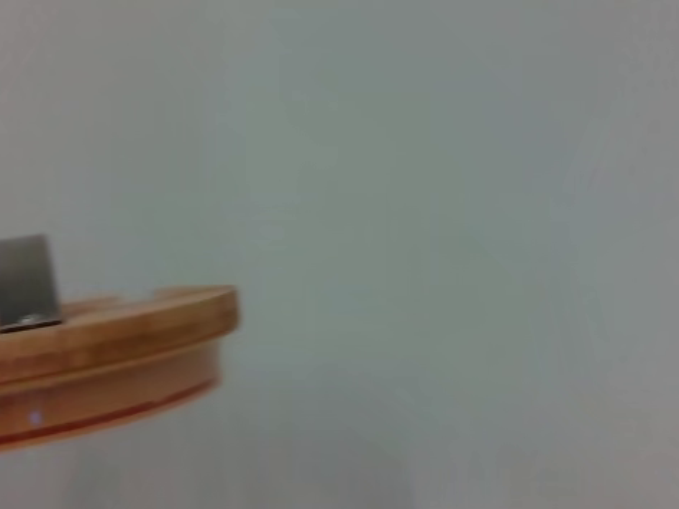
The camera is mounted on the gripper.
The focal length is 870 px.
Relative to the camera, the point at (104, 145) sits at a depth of 0.511 m.
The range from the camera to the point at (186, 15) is 0.470 m.
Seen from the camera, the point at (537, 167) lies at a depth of 0.383 m.
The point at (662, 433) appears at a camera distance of 0.375 m.
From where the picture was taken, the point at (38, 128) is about 0.537 m away.
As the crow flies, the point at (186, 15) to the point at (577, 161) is 0.225 m.
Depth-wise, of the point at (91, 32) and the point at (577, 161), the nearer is the point at (577, 161).
